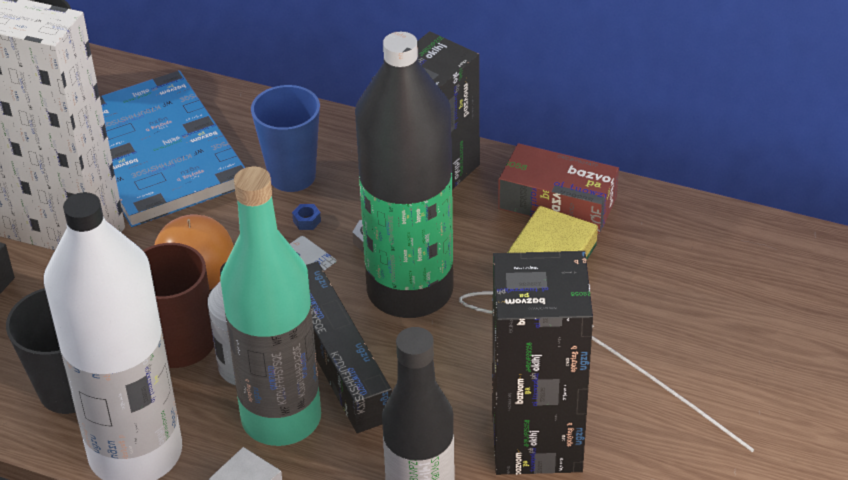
**Question:** What's the depth of the book located at (165,149) in this frame? I need it in m. Roughly is fine.
**Answer:** Somewhere near 1.9 metres.

**Question:** When you look at this picture and think about how far things are from the camera, which would you say is nearer, the cup located at (288,135) or the point at (401,3)?
**Answer:** The cup located at (288,135), it seems.

**Question:** Kindly provide the distance between the book located at (165,149) and the box located at (557,185). I need it in m. Roughly is fine.
**Answer:** About 0.4 metres apart.

**Question:** What's the camera depth reading for the box located at (557,185)? I need it in m. Roughly is fine.
**Answer:** It's roughly 1.8 metres from the lens.

